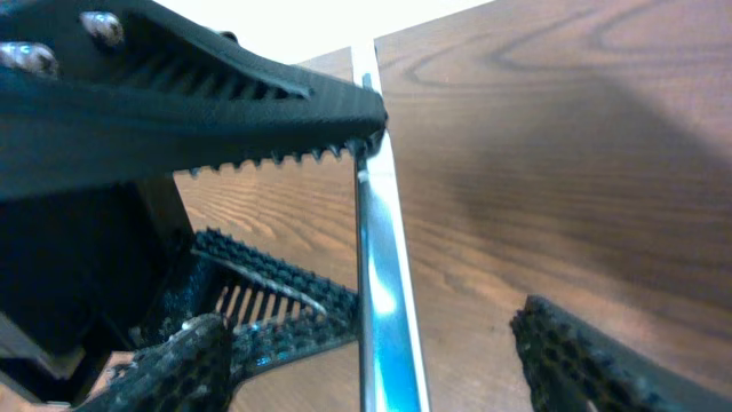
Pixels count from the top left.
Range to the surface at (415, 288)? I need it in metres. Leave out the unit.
0.300
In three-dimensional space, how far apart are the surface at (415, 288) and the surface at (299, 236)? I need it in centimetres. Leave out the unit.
17.9
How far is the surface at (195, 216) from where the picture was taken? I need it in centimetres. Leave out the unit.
64.9
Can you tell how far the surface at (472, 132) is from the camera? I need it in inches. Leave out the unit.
13.7
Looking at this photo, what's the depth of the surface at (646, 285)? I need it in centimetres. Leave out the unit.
20.7
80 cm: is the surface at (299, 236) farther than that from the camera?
No.
